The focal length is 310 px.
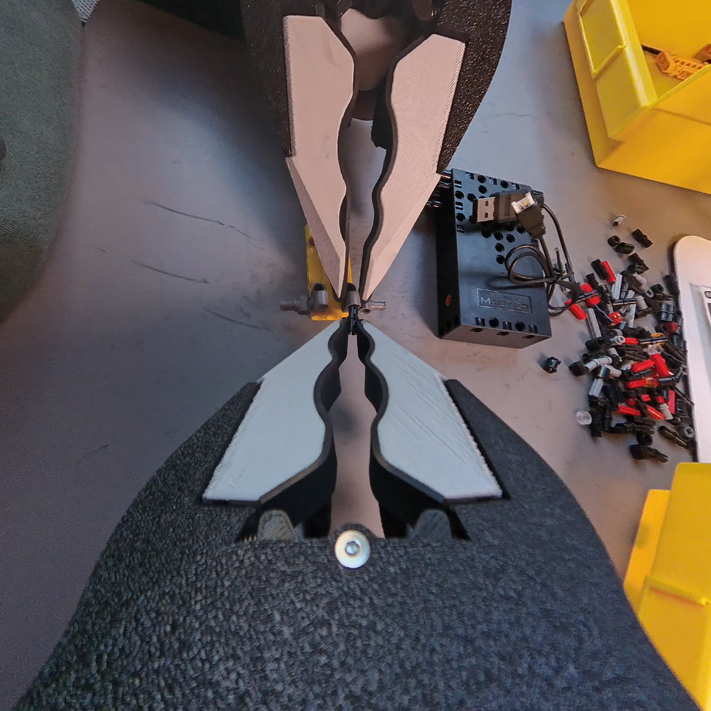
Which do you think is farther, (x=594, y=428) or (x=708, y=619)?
(x=594, y=428)

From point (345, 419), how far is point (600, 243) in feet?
0.781

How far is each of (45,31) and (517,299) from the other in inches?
11.16

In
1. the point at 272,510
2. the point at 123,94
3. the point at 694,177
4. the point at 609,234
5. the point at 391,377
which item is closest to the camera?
the point at 272,510

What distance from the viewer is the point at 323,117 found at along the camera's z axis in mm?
116

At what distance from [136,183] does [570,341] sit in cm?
27.9

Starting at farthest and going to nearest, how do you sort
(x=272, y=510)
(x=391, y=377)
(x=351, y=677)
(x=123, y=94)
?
(x=123, y=94), (x=391, y=377), (x=272, y=510), (x=351, y=677)

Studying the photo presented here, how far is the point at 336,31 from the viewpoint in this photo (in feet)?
0.346

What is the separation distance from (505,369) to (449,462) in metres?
0.136

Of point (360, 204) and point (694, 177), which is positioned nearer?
point (360, 204)

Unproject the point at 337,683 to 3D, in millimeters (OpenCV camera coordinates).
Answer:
(-2, 42, 39)

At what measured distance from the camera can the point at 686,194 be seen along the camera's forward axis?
0.889ft

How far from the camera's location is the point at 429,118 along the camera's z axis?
0.117m

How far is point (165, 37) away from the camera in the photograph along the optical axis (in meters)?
0.196

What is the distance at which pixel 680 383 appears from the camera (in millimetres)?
211

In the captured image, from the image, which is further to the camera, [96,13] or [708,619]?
[96,13]

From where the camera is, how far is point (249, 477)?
6.7 cm

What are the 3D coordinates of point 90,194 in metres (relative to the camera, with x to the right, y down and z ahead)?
(-0.140, -0.084, 0.160)

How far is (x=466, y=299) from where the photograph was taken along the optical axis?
0.538 ft

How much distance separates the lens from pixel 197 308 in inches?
6.19

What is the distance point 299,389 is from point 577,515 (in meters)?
0.072

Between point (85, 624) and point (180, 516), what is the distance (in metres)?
0.018

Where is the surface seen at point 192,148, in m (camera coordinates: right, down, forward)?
(-0.097, -0.122, 0.180)
